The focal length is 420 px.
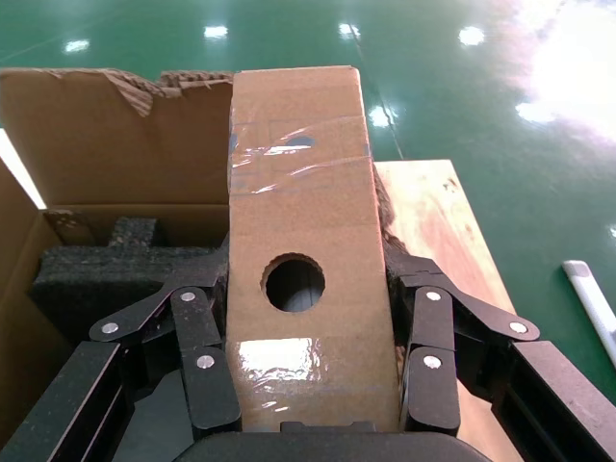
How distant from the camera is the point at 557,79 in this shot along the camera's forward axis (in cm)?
189.5

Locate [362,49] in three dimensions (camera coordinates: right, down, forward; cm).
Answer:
(23.7, -80.0, 187.4)

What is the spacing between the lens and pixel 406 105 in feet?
5.57

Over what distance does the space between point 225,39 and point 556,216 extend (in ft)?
4.86

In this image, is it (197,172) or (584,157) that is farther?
(584,157)

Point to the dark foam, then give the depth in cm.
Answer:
(109, 274), 36.3 cm

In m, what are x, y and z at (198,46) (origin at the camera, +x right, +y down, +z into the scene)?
(-0.473, -0.796, 1.786)

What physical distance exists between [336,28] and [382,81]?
0.40m

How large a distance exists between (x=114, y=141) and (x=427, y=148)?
1389mm

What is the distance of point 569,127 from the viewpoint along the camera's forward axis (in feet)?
5.68

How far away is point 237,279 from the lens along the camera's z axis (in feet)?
0.43

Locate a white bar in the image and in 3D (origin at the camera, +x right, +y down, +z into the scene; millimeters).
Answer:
(613,346), at (805, 307, 1154)

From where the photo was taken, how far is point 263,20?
1.93 metres

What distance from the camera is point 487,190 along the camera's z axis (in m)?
1.50

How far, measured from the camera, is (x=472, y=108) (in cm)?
173.0

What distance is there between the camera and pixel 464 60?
190.2 centimetres

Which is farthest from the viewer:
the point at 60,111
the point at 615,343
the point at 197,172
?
the point at 615,343

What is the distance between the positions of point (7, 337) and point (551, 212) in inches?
62.07

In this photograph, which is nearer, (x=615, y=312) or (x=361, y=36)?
(x=615, y=312)
